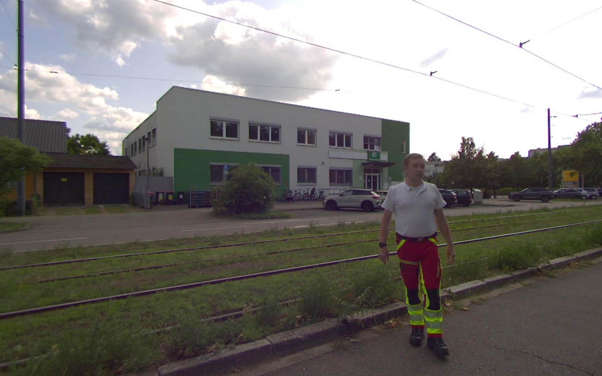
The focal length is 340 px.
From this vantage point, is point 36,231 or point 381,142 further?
point 381,142

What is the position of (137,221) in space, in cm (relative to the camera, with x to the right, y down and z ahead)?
(-732, 145, 1525)

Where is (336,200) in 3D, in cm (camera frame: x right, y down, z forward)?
(255, 85, 2473)

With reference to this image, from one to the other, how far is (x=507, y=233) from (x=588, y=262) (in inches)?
146

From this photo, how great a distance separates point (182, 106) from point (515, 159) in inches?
2004

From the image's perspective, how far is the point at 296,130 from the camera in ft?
127

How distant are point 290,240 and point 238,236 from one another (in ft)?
5.05

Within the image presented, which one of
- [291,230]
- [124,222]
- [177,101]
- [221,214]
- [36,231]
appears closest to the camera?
[291,230]

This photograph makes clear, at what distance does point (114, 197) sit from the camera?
83.6 feet

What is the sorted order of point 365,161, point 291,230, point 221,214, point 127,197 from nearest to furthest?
point 291,230 → point 221,214 → point 127,197 → point 365,161

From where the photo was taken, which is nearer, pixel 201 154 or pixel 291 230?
pixel 291 230

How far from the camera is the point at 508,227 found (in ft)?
38.0

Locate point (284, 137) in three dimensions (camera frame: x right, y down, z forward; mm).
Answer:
(-1682, -4777, 33529)

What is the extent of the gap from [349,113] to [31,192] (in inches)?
1155

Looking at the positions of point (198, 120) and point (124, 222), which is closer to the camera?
point (124, 222)

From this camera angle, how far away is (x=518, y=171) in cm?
5358

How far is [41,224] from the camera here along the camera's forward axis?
1407cm

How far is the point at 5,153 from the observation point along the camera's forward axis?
13.4 m

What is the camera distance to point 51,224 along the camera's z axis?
1419 cm

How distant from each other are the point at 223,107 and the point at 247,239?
2305 centimetres

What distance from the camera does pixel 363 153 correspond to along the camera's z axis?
39.5 meters

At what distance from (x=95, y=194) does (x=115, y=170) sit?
85.6 inches

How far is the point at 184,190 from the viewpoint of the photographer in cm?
2807
